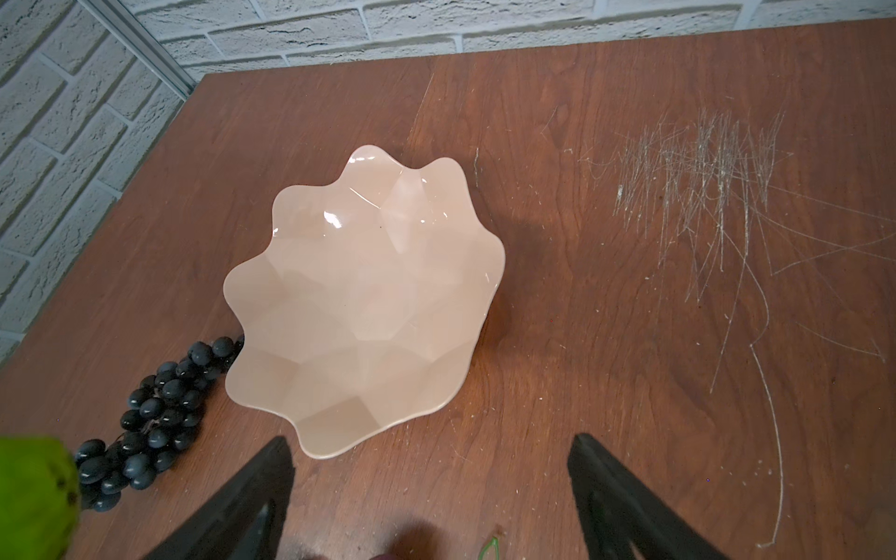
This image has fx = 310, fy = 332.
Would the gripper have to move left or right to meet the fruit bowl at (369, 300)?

I'd say left.

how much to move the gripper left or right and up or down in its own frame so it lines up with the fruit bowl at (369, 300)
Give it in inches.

To line the gripper up with the fruit bowl at (369, 300) in its own frame, it should move 2.3 inches to the left and 3.1 inches down.

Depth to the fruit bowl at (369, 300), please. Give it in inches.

The camera is 12.5 inches from the fruit bowl at (369, 300).

